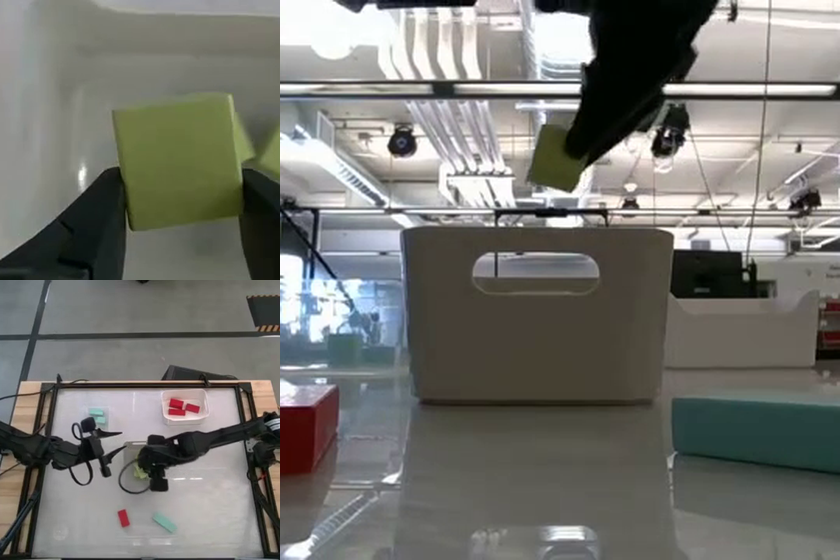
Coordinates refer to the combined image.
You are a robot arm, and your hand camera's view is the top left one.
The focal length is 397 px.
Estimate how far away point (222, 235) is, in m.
0.239
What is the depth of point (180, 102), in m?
0.095
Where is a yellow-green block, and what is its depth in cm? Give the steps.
Pixel: (178, 161)
Edge pixels: (176, 98), (195, 221)
Size in pixels = √((195 - 176)² + (221 - 98)²) = 124 px
True size ≈ 3.0 cm
Distance = focal length × true size / size in pixels = 397 × 3.0 / 124 = 9.6 cm
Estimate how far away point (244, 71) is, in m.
0.254
